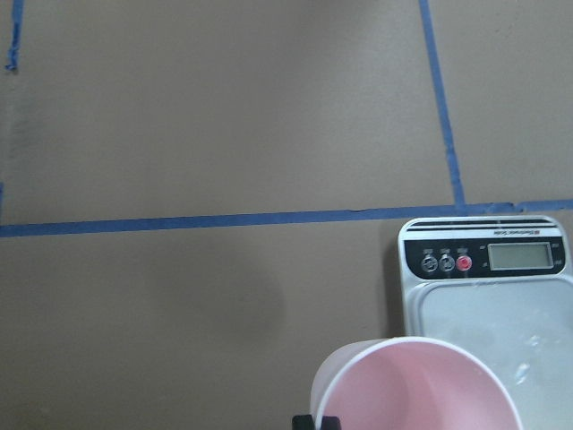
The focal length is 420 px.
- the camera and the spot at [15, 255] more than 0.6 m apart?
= No
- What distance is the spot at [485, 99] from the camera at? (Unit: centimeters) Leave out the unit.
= 40.5
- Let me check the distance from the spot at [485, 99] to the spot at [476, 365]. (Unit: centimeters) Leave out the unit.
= 29.3
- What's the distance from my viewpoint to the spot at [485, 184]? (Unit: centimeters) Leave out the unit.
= 38.4
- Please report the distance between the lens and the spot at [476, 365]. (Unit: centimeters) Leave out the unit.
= 20.2
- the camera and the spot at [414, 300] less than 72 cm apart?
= Yes
